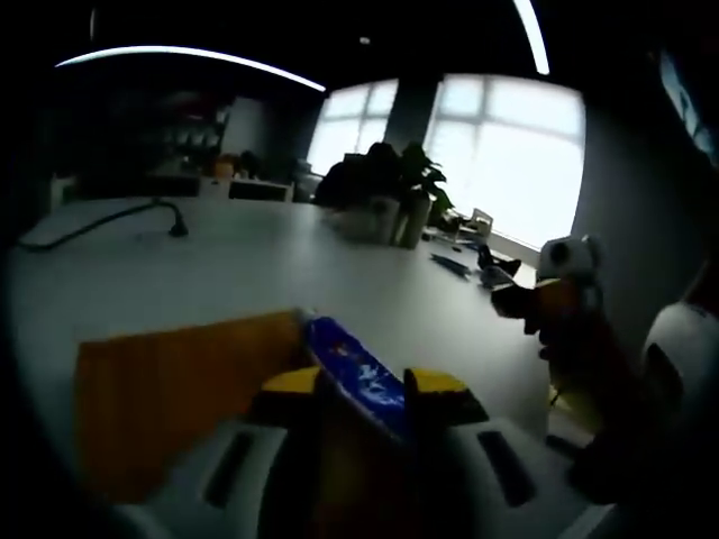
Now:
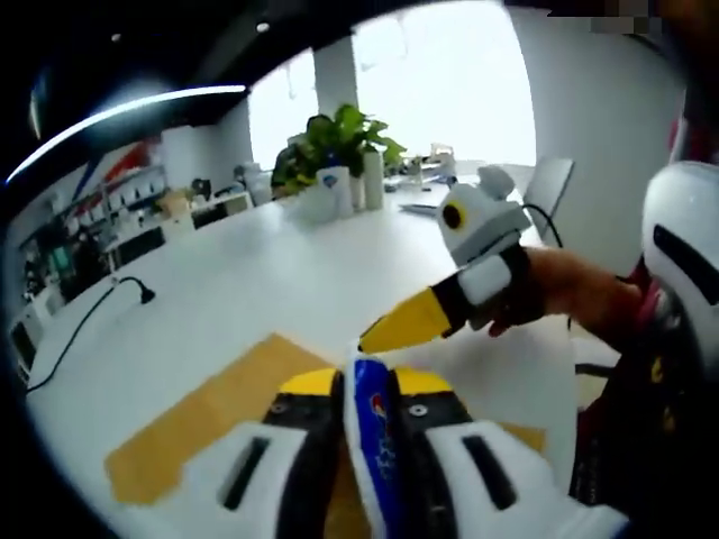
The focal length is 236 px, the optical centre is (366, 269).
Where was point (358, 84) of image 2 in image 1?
[429, 131]
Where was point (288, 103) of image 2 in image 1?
[358, 121]
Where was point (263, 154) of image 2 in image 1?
[317, 158]
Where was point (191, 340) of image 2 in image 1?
[213, 284]
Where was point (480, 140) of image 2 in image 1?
[519, 222]
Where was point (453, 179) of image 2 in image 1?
[484, 248]
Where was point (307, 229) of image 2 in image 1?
[337, 241]
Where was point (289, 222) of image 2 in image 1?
[323, 229]
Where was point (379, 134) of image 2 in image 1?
[435, 183]
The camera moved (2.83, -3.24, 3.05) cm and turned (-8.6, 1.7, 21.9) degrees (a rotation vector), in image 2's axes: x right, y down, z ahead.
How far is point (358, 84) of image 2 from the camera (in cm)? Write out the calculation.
In image 1: (429, 131)
Lens distortion: too large to triangulate
Depth ~ 229.5 cm
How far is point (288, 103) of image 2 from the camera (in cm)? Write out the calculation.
In image 1: (358, 121)
Lens distortion: too large to triangulate
Depth ~ 298.0 cm
